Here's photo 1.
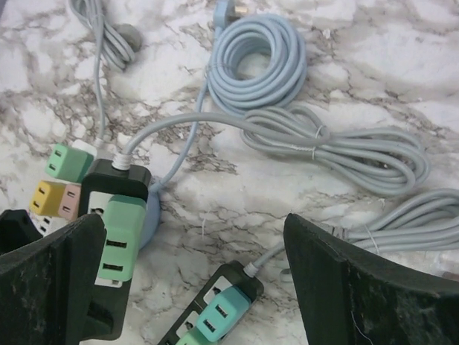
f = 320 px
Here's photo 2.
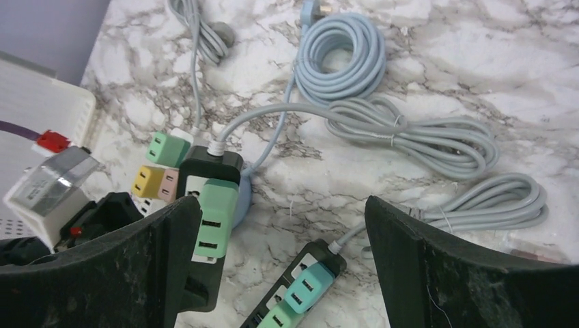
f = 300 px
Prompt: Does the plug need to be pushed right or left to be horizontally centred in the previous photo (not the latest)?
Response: right

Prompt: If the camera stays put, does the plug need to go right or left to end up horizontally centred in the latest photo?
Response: right

